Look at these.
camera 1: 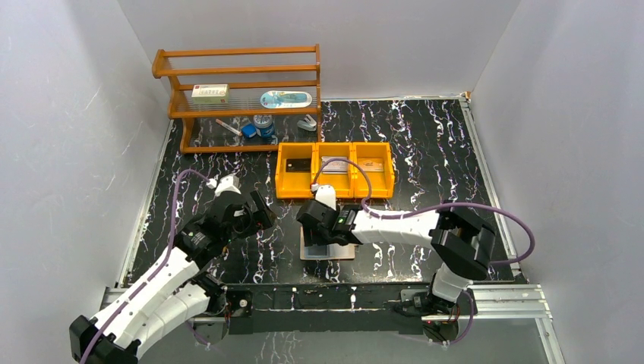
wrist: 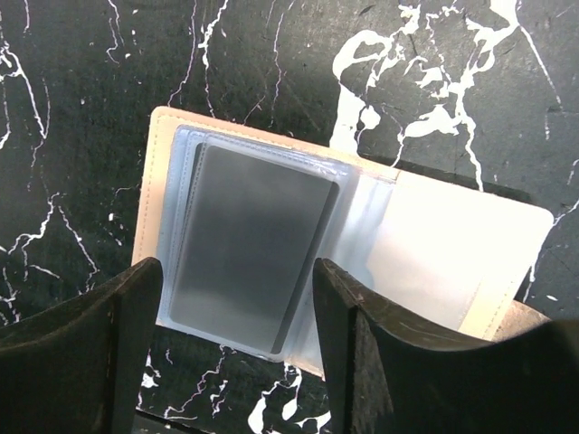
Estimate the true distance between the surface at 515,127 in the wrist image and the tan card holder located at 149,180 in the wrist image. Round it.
Close to 14cm.
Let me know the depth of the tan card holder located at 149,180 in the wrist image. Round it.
It's roughly 16cm from the lens.
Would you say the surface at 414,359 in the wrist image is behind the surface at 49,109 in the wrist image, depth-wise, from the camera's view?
No.
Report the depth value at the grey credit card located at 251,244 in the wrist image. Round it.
The grey credit card located at 251,244 in the wrist image sits about 16cm away.
